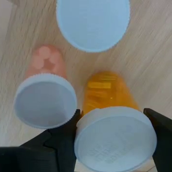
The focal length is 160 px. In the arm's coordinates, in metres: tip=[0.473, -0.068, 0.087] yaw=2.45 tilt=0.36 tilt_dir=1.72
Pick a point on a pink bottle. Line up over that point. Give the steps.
Pink bottle: at (45, 83)
Spot straight below the gripper: (111, 116)
Gap right in the image: about -0.036 m
Gap up in the image: about 0.045 m
Image right, in the arm's axes = (cos(yaw), sin(yaw)) = (cos(2.45), sin(2.45)) = (-0.770, 0.638)
Image up, in the arm's axes = (-sin(yaw), cos(yaw)) = (-0.638, -0.770)
Move = gap right * image right + gap up * image up = -0.036 * (-0.770, 0.638) + 0.045 * (-0.638, -0.770) = (-0.001, -0.058) m
Target = tip + move = (0.473, -0.068) + (-0.001, -0.058) = (0.472, -0.126) m
Distance to move = sqrt((-0.001)^2 + (-0.058)^2) = 0.058 m
Lined up before moving (within 0.02 m)? 0.058 >= 0.02, so no
